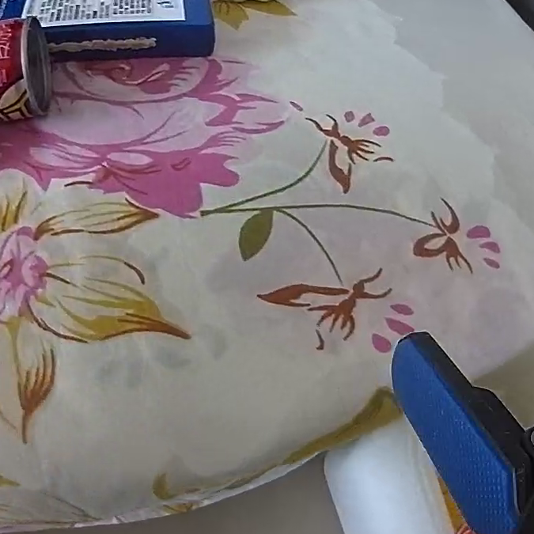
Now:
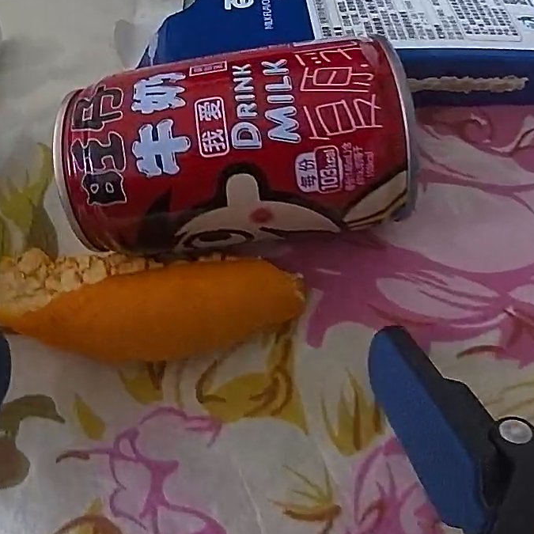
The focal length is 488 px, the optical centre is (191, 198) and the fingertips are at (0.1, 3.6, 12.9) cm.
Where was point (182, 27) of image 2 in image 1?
out of view
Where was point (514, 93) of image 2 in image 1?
[150, 49]
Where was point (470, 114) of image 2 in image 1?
[119, 63]
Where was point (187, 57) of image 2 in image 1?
out of view
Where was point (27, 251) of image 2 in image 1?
out of view
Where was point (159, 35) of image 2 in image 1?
out of view
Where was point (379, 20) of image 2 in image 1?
[61, 10]
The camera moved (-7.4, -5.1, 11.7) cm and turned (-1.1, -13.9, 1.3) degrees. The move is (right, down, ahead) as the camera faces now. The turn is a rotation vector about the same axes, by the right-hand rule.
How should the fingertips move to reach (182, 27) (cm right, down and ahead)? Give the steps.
Match in image 1: out of view, so can't triangulate
Depth by eye ≈ 15.8 cm
Right of the camera ≈ -0.3 cm
Down from the camera ≈ -5.8 cm
Offset = (right, down, depth) − fingertips = (-0.3, -5.8, 15.8) − (0.1, 3.6, 12.9) = (-0.4, -9.4, 2.9) cm
Between the fingers? no
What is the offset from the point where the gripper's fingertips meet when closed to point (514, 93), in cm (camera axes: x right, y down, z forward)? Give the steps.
Match in image 1: (150, 49)
Lens distortion: too large to triangulate
Depth by eye ≈ 14.0 cm
Right of the camera ≈ 11.2 cm
Down from the camera ≈ -3.7 cm
Offset = (right, down, depth) − fingertips = (11.2, -3.7, 14.0) − (0.1, 3.6, 12.9) = (11.1, -7.3, 1.1) cm
Between the fingers? no
